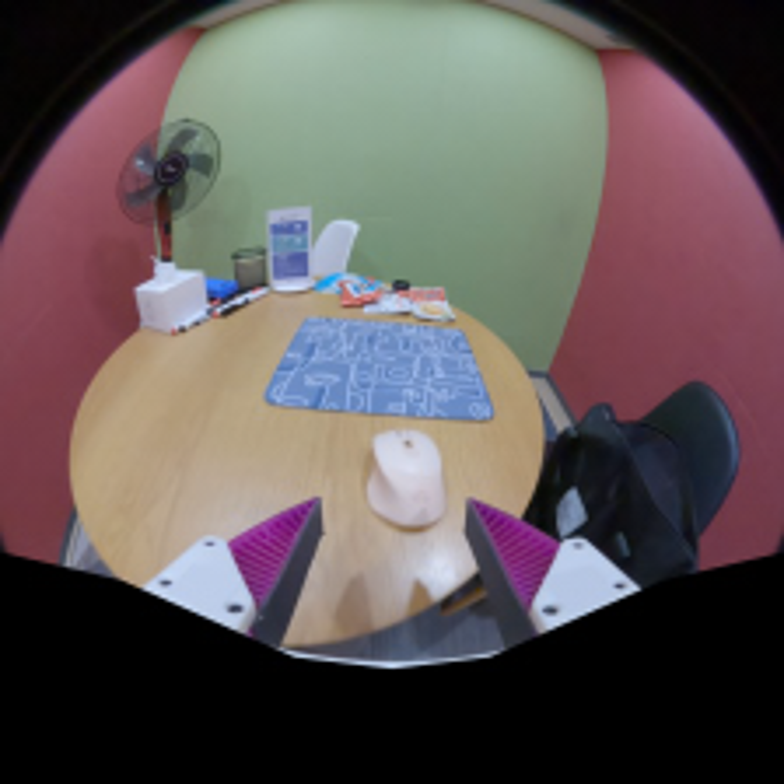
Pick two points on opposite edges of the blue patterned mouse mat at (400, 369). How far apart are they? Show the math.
Physical span ~ 30.2 cm
Endpoints: (280, 360), (479, 376)
Apparent span = sqrt((479 - 280)**2 + (376 - 360)**2) = 200 px
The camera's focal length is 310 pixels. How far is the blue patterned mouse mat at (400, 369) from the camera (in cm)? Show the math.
Depth = focal length * physical span / apparent span = 310 * 30.2 / 200 = 46.8 cm
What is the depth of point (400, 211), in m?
1.231
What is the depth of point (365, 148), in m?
1.023
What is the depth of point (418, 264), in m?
1.399
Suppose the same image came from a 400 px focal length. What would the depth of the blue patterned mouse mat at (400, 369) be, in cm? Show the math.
Depth = focal length * physical span / apparent span = 400 * 30.2 / 200 = 60.4 cm
